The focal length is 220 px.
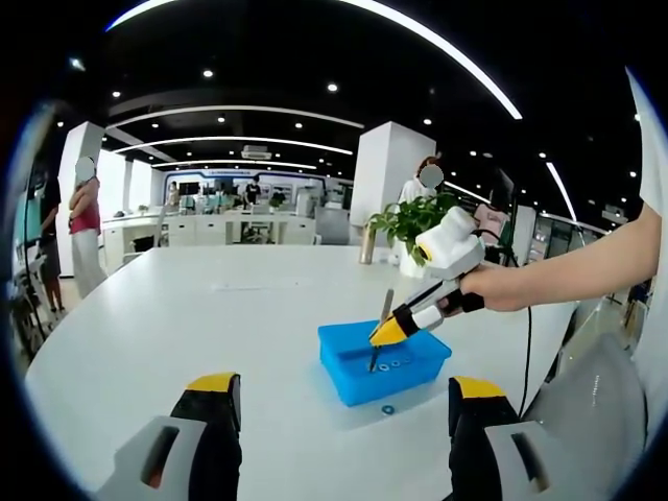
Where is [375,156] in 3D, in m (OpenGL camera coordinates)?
(0.424, 1.753, -3.013)

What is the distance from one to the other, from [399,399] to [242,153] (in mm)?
5463

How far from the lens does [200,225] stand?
2.073 m

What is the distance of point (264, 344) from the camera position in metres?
0.334

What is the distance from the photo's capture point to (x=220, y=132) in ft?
10.686

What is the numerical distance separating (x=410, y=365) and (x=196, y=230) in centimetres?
261.9

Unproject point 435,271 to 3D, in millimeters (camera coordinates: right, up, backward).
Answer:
(117, -1, -275)

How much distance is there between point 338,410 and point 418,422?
100 mm

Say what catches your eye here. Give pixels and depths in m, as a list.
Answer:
- container [360,381]: 0.221 m

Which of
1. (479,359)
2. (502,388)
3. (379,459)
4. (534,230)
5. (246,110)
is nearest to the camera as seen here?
(379,459)

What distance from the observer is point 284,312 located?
44.9cm

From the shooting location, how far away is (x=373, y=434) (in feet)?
0.644

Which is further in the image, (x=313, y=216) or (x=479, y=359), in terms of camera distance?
(x=313, y=216)

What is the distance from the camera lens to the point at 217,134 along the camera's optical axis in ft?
10.848

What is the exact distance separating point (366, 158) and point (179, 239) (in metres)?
2.967

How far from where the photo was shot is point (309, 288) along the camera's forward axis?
600 millimetres

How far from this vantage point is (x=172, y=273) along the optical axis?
0.545m

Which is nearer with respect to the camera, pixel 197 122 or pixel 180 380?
pixel 180 380
